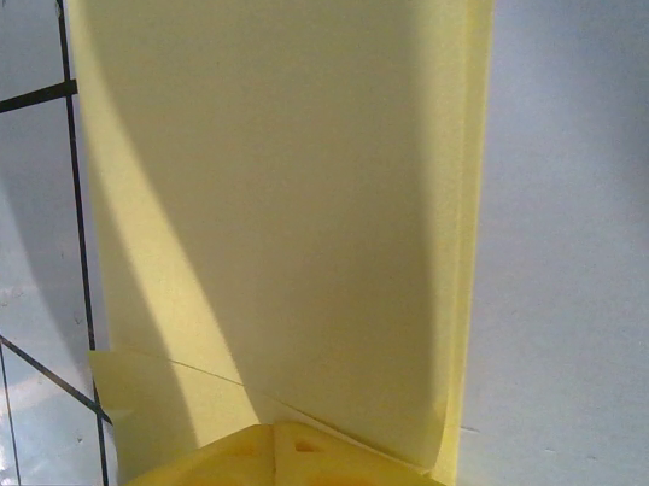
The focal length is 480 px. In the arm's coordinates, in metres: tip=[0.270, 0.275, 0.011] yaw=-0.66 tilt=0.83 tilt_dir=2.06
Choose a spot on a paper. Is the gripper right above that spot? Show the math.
Paper: at (293, 221)
Spot straight below the gripper: (282, 444)
Offset right in the image ≈ 0.006 m
Offset up in the image ≈ 0.045 m
Image right, in the arm's axes = (cos(yaw), sin(yaw)) = (cos(-0.66), sin(-0.66)) = (0.790, -0.613)
Image up, in the arm's axes = (-sin(yaw), cos(yaw)) = (0.613, 0.790)
Move = offset right * image right + offset up * image up = 0.006 * (0.790, -0.613) + 0.045 * (0.613, 0.790) = (0.032, 0.032) m
New position = tip + move = (0.270, 0.275) + (0.032, 0.032) = (0.302, 0.307) m
Distance to move = sqrt(0.032^2 + 0.032^2) = 0.045 m
Lined up (within 0.02 m)? 0.045 >= 0.02, so no
